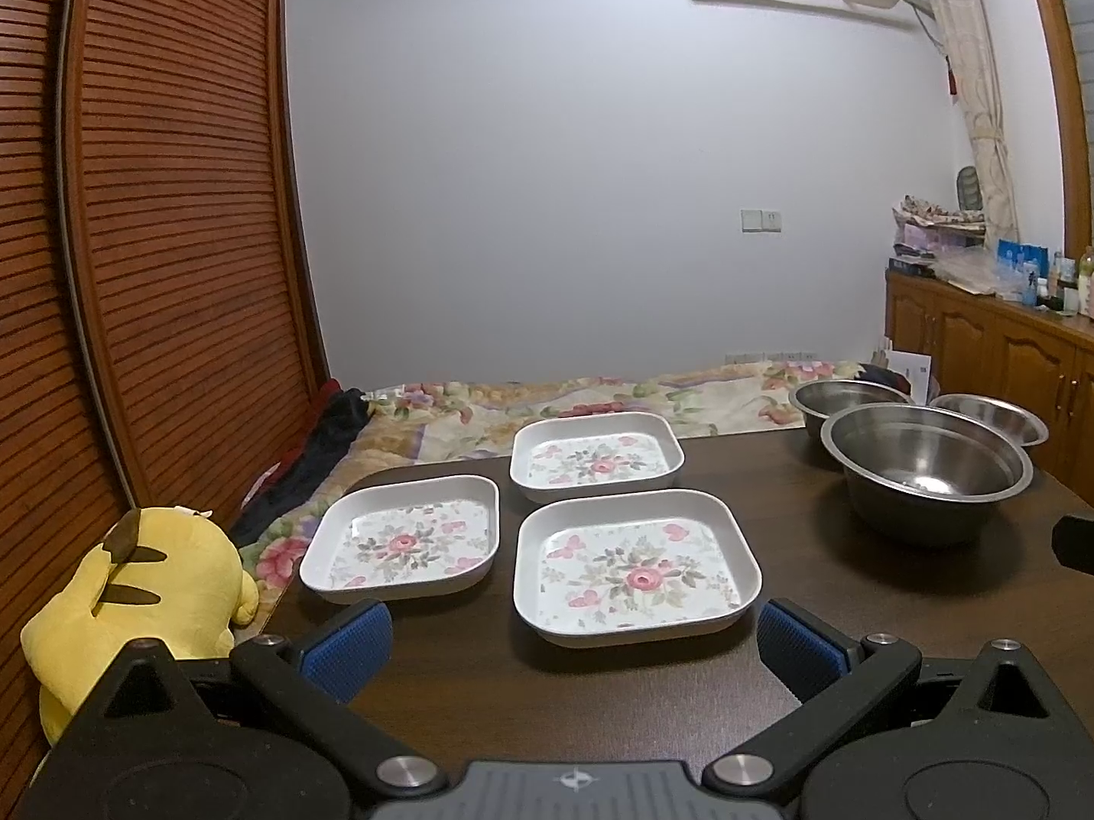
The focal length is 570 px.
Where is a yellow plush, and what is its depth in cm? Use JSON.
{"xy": [163, 575], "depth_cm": 58.7}
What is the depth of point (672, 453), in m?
0.530
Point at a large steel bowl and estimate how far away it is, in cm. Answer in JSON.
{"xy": [927, 475], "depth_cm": 42.9}
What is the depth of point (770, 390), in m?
1.447
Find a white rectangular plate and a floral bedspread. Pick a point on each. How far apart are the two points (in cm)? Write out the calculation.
White rectangular plate: at (651, 565), depth ≈ 37.2 cm
Floral bedspread: at (418, 423), depth ≈ 138.3 cm
Gap across the image ≈ 48.6 cm
Depth gap = 138.3 - 37.2 = 101.1 cm
Straight-line distance = √(gap across the image² + depth gap²) = √(48.6² + 101.1²) = 112.2 cm
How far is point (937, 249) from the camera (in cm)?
178.1
